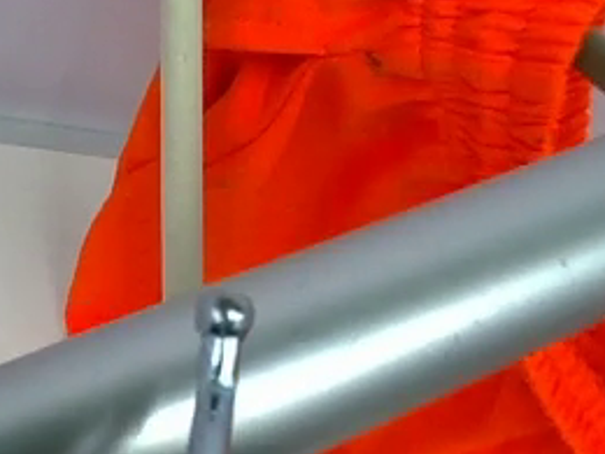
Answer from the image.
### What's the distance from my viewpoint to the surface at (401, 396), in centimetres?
~11.6 cm.

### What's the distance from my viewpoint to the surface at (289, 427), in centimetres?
~10.8 cm.

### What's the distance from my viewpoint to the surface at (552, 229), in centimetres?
~12.4 cm.

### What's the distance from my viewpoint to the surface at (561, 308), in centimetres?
~12.4 cm.

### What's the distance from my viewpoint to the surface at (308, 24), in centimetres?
~24.6 cm.

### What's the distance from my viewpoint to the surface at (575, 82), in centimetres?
~23.1 cm.

